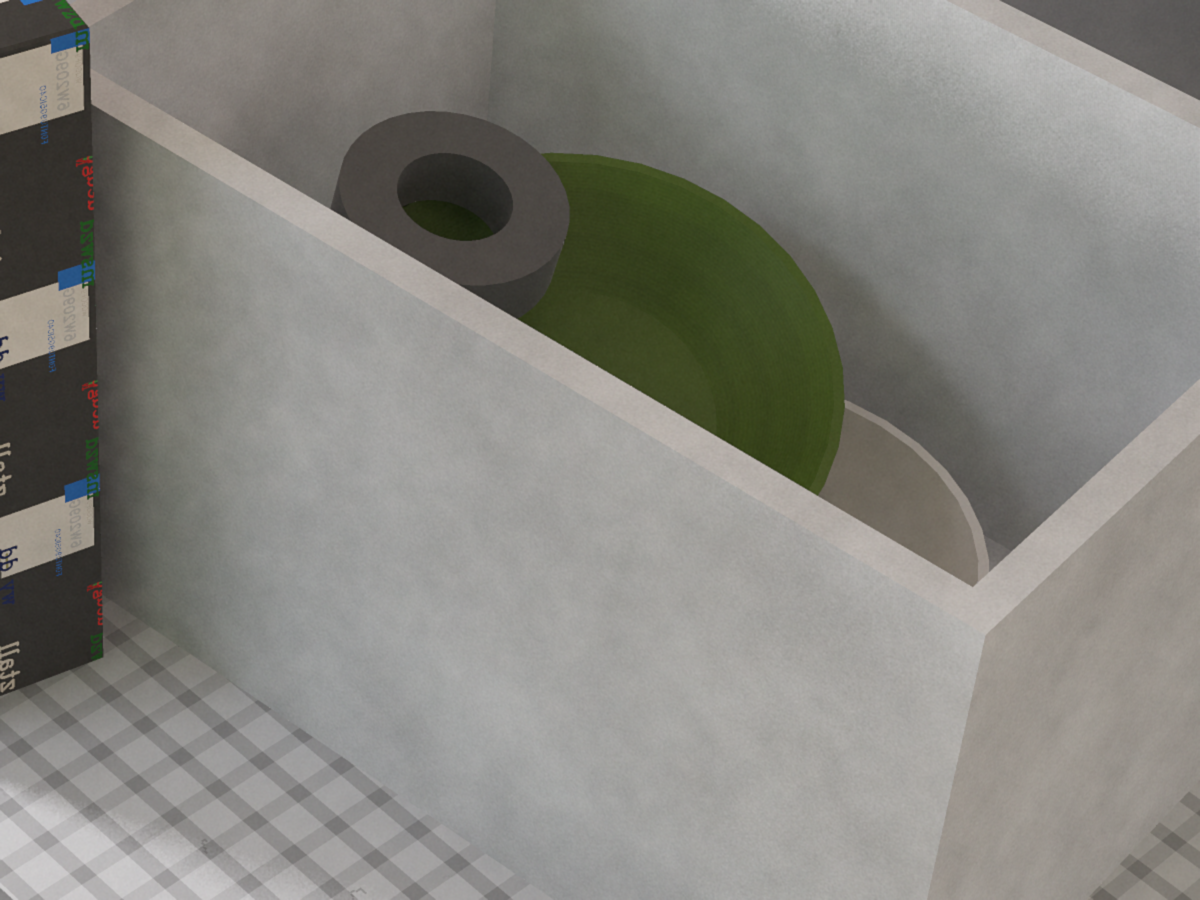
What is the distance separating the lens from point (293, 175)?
3.233ft

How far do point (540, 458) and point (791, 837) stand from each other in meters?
0.11

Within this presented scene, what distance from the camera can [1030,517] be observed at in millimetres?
993

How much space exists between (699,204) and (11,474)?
212 millimetres

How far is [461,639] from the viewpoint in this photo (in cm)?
86.5

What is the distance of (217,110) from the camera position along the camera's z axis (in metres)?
0.94

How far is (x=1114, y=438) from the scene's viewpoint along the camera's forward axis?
0.96 meters

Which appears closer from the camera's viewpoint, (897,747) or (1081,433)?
(897,747)

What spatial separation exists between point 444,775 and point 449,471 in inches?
4.11

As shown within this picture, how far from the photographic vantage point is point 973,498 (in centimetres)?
100.4

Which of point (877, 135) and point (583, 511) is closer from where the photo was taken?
point (583, 511)

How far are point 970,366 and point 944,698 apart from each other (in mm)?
234

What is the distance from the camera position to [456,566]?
2.793ft

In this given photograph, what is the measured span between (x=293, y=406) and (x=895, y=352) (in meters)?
0.21

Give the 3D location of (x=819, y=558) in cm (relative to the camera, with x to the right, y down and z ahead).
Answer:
(4.8, 2.4, 76.2)

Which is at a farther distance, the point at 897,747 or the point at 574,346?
the point at 574,346

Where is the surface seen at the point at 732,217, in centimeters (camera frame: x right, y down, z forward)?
(3.7, -6.5, 96.9)

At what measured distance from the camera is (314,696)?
922mm

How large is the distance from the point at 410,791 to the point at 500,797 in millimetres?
36

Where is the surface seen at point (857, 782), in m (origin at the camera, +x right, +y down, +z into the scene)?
(0.059, 0.076, 0.793)

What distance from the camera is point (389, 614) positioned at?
2.888 ft
